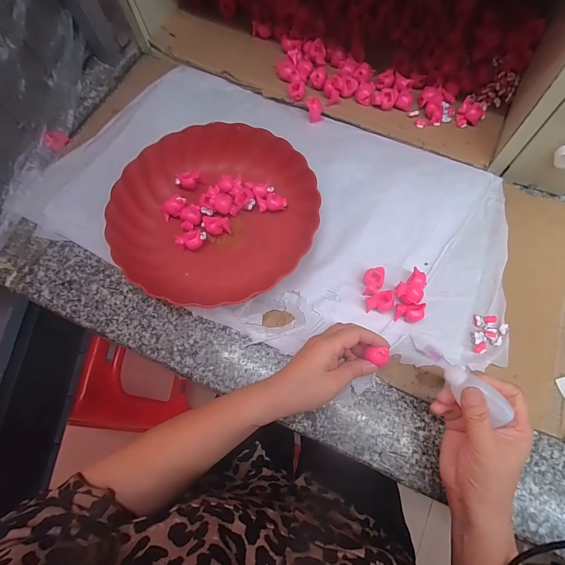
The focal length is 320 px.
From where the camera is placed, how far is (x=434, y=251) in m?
0.383

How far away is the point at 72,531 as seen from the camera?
0.234 m

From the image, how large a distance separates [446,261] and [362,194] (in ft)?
0.453

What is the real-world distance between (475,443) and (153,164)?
0.474 metres

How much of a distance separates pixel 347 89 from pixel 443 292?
1.068 ft

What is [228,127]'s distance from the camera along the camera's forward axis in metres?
0.433

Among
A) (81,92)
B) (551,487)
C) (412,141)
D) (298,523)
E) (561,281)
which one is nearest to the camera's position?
(298,523)

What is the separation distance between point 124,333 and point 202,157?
254 millimetres

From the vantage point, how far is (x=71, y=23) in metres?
0.502

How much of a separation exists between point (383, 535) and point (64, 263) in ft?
1.720

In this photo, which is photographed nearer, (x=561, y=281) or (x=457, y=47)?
(x=561, y=281)

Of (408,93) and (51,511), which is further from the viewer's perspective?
(408,93)

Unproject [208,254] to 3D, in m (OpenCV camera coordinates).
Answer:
(-0.091, -0.032, 0.413)

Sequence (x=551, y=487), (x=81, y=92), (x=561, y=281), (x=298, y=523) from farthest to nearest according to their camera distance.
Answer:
(x=81, y=92) > (x=561, y=281) > (x=551, y=487) > (x=298, y=523)

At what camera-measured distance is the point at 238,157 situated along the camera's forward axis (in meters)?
0.449

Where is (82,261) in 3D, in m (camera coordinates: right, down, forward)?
(-0.251, -0.023, 0.431)

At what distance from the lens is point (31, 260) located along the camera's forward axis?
438 mm

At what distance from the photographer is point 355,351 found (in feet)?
1.112

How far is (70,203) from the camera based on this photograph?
0.449 metres

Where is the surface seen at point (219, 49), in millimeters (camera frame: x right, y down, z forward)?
(-92, -353, 529)

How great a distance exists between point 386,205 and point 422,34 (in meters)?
0.297

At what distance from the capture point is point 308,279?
382mm

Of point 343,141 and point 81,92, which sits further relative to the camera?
point 81,92
